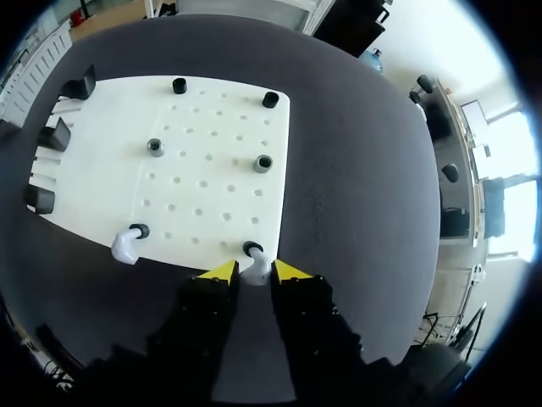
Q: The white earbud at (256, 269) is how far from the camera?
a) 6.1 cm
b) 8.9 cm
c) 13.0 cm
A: b)
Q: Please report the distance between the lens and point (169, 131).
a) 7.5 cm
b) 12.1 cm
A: b)
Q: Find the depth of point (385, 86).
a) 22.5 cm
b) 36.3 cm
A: a)
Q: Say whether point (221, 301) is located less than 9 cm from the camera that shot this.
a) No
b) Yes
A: b)
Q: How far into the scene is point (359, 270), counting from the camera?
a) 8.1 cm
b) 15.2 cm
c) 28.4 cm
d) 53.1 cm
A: b)
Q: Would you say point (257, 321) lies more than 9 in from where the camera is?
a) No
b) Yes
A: a)
